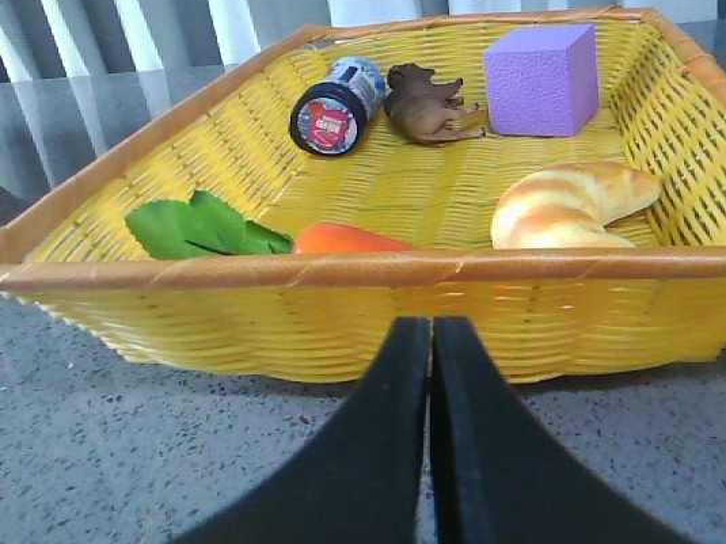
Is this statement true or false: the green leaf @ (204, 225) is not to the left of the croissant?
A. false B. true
A.

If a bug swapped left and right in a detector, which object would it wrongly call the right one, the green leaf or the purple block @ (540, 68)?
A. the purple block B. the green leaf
B.

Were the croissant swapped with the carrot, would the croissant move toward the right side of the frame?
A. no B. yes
A.

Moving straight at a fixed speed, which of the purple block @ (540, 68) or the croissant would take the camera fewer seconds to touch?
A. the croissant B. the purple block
A.

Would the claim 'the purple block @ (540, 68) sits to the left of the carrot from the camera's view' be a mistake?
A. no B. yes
B.

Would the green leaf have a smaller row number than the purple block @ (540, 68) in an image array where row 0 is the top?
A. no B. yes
A.

